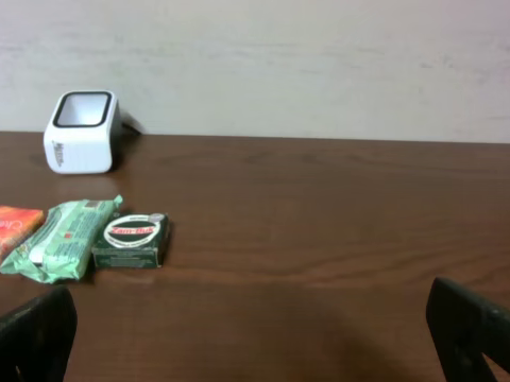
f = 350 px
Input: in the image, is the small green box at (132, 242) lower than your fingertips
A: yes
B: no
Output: B
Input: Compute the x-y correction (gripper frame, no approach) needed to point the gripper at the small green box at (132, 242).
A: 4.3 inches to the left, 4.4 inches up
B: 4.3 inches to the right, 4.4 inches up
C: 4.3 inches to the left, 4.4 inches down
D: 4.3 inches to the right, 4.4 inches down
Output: C
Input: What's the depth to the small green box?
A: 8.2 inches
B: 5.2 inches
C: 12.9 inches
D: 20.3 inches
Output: C
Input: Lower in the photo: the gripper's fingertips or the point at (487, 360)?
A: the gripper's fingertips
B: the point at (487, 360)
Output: B
